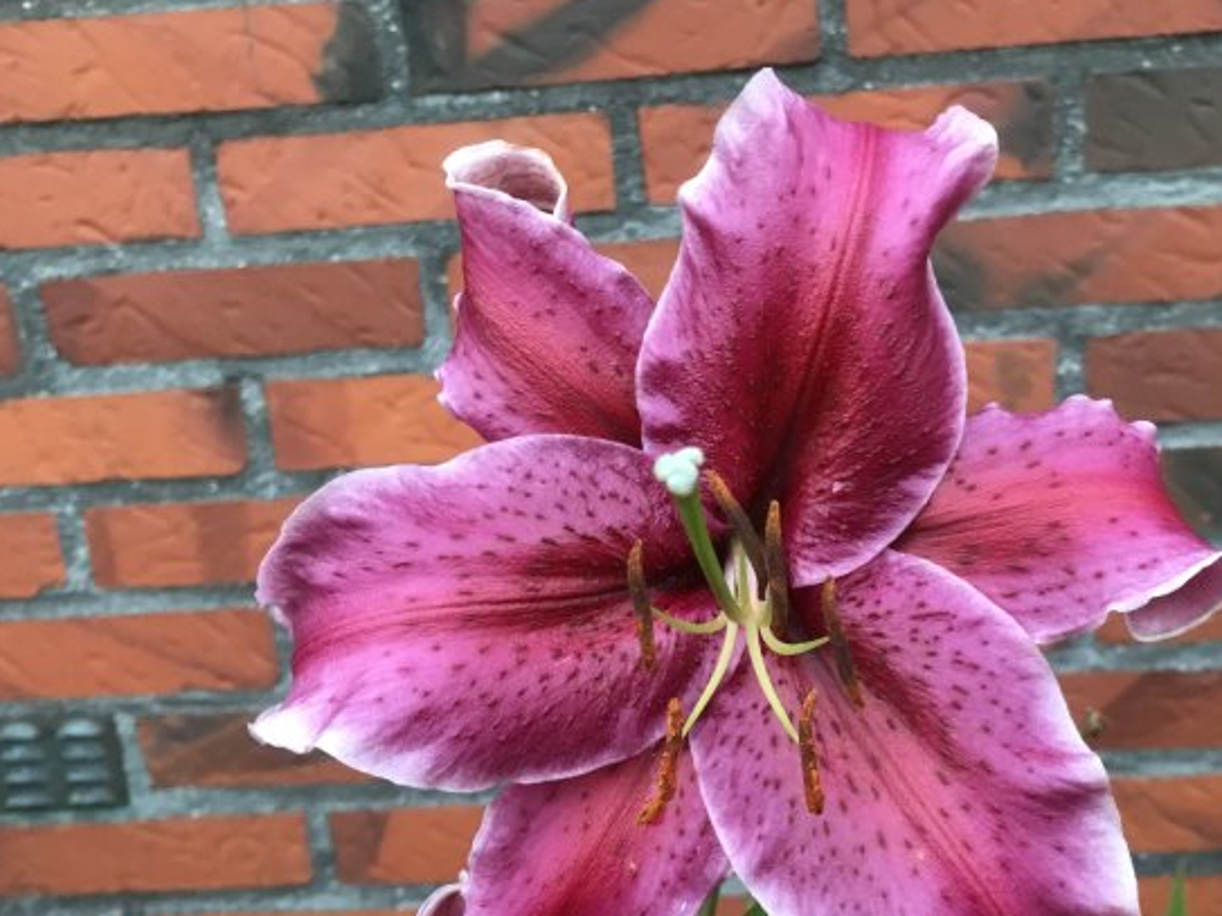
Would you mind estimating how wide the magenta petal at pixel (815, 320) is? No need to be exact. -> About 7 cm.
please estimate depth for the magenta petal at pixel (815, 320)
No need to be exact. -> About 55 cm.
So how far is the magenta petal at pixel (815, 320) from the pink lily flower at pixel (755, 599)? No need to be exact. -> About 7 cm.
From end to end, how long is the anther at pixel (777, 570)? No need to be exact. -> About 3 cm.
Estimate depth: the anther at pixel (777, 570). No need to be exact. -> About 55 cm.
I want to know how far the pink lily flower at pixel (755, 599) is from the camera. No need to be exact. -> About 56 cm.
